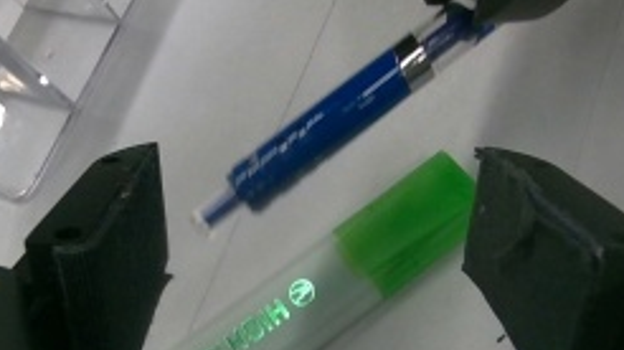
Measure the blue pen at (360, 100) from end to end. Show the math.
Real size ≈ 7.4 cm
Opposite edges: (200, 223), (472, 15)
Size in pixels = √((472 − 200)² + (223 − 15)²) = 342 px
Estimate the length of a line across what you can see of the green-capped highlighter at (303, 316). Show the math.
Real size ≈ 2.3 cm
Opposite edges: (275, 277), (324, 344)
Size in pixels = √((324 − 275)² + (344 − 277)²) = 83 px
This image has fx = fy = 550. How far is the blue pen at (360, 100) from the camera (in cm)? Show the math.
Distance from the camera = focal length × real size / size in pixels = 550 × 7.4 / 342 = 11.9 cm
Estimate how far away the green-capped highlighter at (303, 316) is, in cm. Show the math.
Distance from the camera = focal length × real size / size in pixels = 550 × 2.3 / 83 = 15.2 cm
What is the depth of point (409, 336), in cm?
15.3
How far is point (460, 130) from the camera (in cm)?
17.0
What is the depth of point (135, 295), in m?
0.09
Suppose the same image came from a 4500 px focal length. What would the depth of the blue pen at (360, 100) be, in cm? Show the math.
Distance from the camera = focal length × real size / size in pixels = 4500 × 7.4 / 342 = 97.4 cm
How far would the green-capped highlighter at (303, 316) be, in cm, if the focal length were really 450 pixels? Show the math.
Distance from the camera = focal length × real size / size in pixels = 450 × 2.3 / 83 = 12.5 cm
